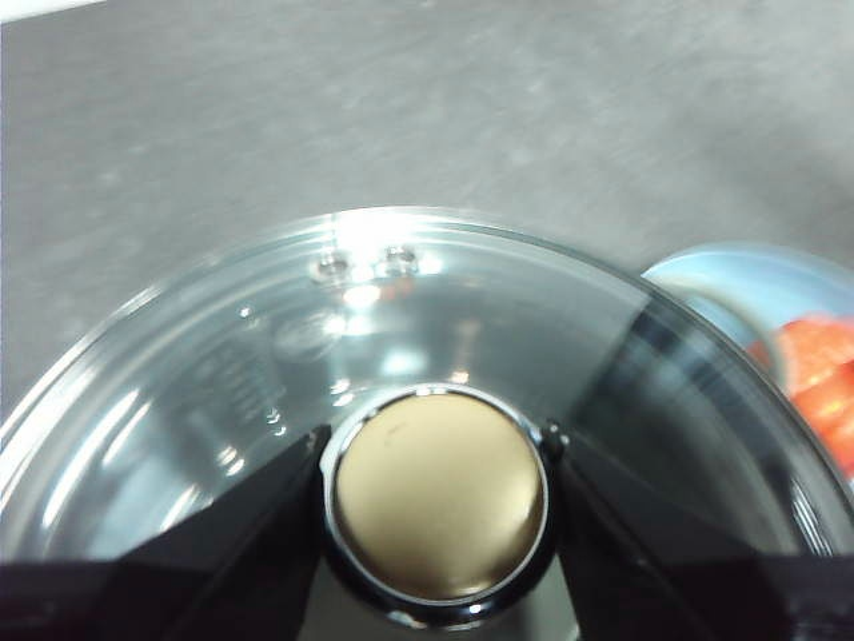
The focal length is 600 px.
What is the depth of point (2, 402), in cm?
32.7
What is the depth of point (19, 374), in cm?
33.7
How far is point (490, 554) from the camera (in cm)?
9.9
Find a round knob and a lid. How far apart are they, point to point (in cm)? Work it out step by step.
Round knob: pixel (441, 490), depth: about 10.4 cm
Lid: pixel (295, 333), depth: about 22.8 cm
Offset in the image plane: about 5.9 cm
Depth offset = 22.8 - 10.4 = 12.4 cm
Total distance = sqrt(offset in the image plane^2 + depth offset^2) = sqrt(5.9^2 + 12.4^2) = 13.7 cm
